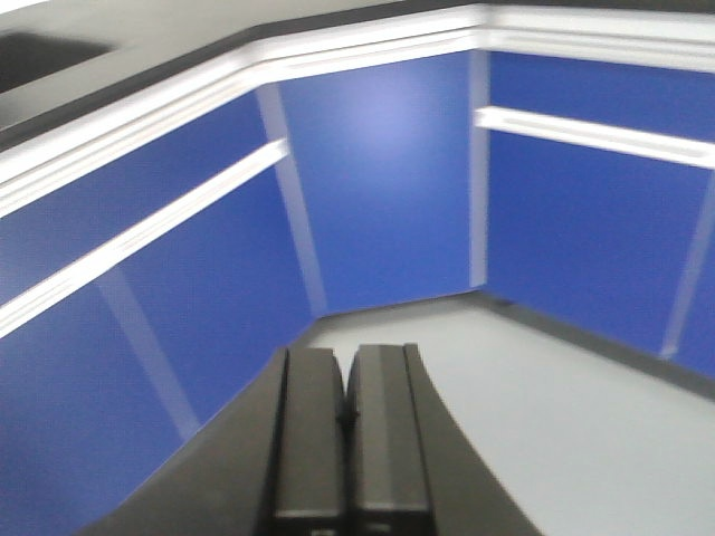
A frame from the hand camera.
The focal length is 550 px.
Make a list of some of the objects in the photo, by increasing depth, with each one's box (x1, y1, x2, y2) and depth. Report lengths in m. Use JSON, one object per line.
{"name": "blue kitchen cabinet", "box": [0, 93, 266, 303], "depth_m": 0.736}
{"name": "blue kitchen cabinet", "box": [490, 52, 715, 142], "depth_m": 0.816}
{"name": "blue kitchen cabinet", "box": [487, 133, 709, 353], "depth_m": 1.032}
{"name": "blue kitchen cabinet", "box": [280, 52, 470, 313], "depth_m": 1.056}

